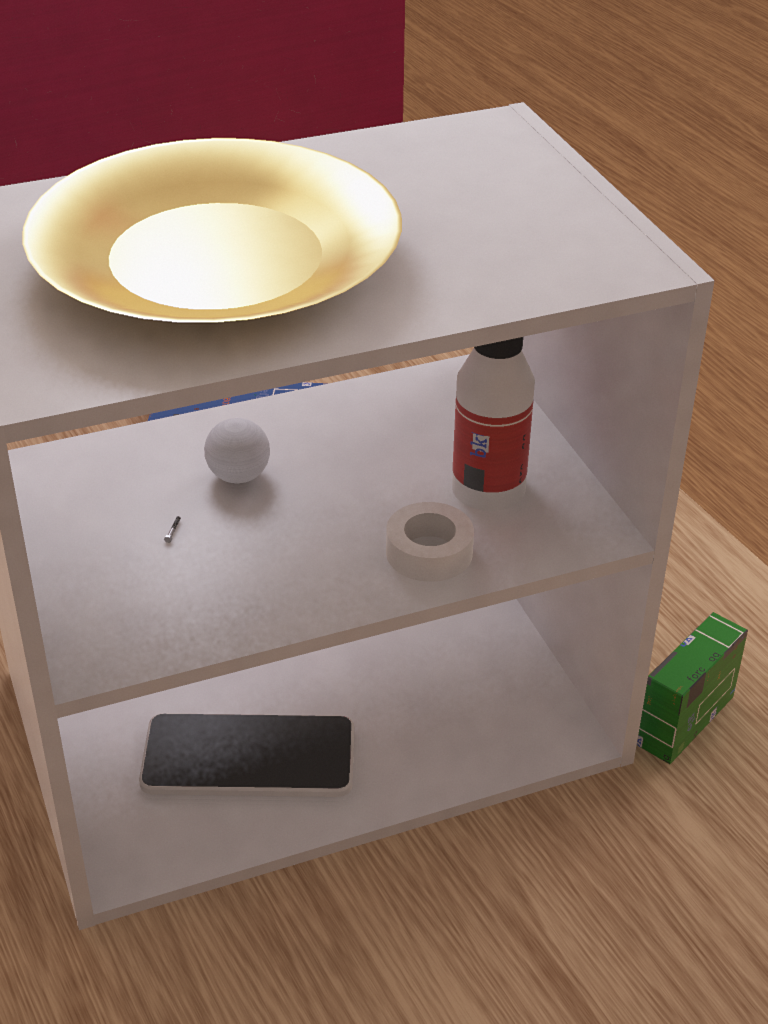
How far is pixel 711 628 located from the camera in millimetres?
1084

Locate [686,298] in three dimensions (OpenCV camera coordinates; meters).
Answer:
(0.166, -0.117, 0.830)

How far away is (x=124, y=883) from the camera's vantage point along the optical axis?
980mm

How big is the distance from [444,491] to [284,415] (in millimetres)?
138

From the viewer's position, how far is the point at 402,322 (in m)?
0.794

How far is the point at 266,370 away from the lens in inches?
29.83

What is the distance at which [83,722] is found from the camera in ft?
3.571

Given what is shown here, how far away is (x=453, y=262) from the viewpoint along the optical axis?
2.764ft

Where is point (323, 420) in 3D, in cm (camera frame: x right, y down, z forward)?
(-4.2, -6.3, 105.2)

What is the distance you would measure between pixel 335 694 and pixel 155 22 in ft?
2.225

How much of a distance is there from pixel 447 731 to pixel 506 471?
22.5cm

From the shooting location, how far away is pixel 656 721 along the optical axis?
1.062m

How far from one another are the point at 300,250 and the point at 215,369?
11.9 cm

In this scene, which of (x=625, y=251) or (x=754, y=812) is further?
(x=754, y=812)

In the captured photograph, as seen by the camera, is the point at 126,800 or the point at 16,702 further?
the point at 16,702

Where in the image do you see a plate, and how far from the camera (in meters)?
(212, 230), 0.860 meters

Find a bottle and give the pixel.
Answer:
(493,426)

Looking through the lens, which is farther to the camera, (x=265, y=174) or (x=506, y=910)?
(x=506, y=910)

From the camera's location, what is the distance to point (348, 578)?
36.39 inches
